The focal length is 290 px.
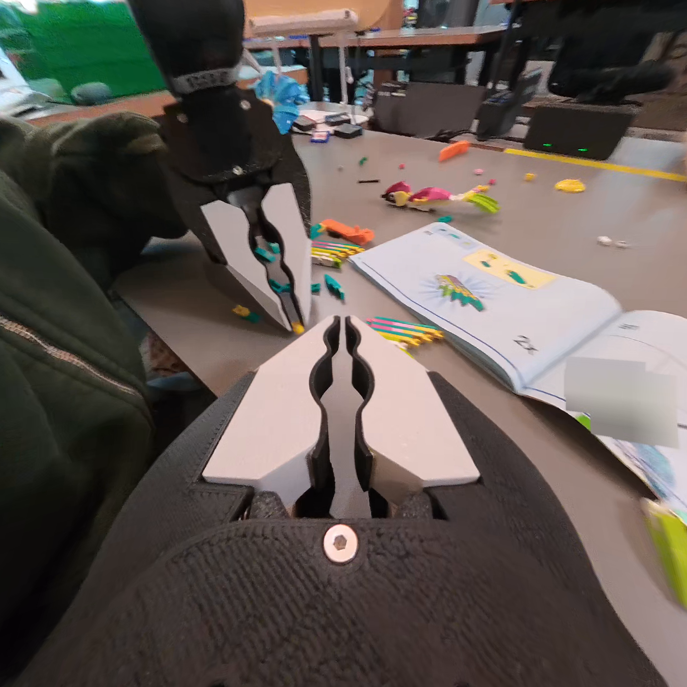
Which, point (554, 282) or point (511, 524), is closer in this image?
point (511, 524)

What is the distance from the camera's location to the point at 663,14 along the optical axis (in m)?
1.034

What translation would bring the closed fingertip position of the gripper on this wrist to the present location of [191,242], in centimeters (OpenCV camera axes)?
(-18.0, -10.6, 18.7)

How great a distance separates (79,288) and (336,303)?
189 mm

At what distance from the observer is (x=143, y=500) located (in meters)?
0.061

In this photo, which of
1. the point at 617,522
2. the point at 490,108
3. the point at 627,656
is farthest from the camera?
the point at 490,108

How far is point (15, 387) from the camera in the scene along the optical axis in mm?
141

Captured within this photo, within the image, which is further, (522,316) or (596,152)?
(596,152)

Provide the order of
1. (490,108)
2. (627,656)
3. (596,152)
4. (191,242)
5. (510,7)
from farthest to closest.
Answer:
(510,7), (490,108), (596,152), (191,242), (627,656)

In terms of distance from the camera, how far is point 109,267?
29.0cm

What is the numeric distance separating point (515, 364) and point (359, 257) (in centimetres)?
17.5

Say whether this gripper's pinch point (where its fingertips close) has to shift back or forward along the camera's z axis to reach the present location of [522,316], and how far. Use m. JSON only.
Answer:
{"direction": "forward", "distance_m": 0.062}

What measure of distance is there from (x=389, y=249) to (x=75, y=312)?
266 millimetres

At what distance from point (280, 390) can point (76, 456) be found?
168 mm

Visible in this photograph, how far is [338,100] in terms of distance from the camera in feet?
7.095

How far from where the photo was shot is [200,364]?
0.218 meters

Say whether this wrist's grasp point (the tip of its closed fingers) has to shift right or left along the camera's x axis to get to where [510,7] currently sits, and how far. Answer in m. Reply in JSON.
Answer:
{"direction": "right", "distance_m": 0.738}

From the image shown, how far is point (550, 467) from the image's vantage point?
0.512ft

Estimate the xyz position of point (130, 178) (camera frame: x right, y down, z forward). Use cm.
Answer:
(-17.9, -13.9, 24.3)

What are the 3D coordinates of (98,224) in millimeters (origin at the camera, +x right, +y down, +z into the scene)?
(-222, -108, 261)

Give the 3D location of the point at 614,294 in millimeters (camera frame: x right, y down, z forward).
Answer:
(228, -41, 242)

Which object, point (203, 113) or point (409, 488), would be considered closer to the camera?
point (409, 488)

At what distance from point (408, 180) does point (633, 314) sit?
0.329 m

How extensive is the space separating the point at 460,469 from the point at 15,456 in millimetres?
198

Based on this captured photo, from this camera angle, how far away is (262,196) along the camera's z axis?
220 mm

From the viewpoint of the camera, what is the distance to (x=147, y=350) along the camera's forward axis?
1.698 ft

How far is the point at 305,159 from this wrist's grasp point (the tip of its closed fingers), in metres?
0.485
